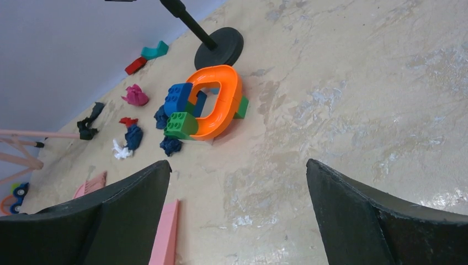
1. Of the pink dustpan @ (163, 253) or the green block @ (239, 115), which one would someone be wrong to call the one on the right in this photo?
the pink dustpan
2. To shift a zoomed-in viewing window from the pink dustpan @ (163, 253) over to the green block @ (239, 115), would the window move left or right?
right
